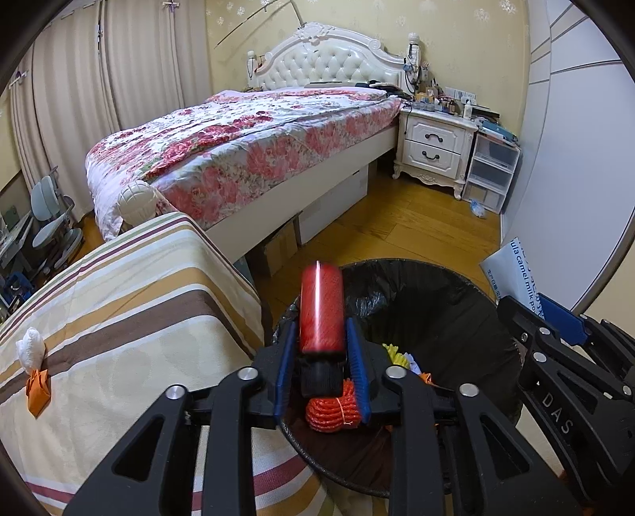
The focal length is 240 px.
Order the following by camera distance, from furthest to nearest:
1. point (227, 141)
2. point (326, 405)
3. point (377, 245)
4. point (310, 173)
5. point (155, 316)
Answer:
point (377, 245) > point (310, 173) > point (227, 141) > point (326, 405) > point (155, 316)

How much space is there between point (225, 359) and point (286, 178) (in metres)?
0.767

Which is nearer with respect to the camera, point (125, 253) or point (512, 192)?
point (125, 253)

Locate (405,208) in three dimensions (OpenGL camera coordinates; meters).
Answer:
(0.519, 0.363, -1.413)

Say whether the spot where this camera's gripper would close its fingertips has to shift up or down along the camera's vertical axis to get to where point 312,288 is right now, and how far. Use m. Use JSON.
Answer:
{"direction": "up", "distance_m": 0.024}

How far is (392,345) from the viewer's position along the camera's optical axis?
30.4 centimetres

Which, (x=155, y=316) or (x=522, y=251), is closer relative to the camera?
(x=522, y=251)

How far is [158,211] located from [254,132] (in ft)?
1.252

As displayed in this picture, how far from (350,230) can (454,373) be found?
106.2cm

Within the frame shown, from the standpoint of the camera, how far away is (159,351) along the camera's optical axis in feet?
0.473

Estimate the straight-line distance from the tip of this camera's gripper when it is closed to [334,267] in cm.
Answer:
3.5

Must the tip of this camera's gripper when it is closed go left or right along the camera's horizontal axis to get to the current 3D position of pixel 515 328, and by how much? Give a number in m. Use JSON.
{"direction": "right", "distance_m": 0.108}

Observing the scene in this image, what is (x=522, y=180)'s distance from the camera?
104.8 cm

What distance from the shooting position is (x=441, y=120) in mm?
1198

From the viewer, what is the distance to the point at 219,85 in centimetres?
230.1

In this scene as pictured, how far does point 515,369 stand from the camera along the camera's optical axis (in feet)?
0.595

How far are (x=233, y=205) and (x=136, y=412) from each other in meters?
0.641

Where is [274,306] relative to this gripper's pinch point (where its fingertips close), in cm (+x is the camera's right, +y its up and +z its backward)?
(-18.0, -11.8, -80.1)

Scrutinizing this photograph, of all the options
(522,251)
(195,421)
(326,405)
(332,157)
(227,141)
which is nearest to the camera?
(195,421)

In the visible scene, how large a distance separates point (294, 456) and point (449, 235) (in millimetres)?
1351

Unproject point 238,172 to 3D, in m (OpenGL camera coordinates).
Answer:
(-0.235, 0.269, -0.629)

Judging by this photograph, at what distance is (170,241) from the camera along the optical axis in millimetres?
239

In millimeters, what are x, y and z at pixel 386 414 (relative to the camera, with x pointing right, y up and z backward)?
(20, -45, -63)

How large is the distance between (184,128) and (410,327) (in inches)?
41.43

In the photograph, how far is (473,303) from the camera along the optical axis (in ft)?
0.854

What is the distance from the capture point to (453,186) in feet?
4.779

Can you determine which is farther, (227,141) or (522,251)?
(227,141)
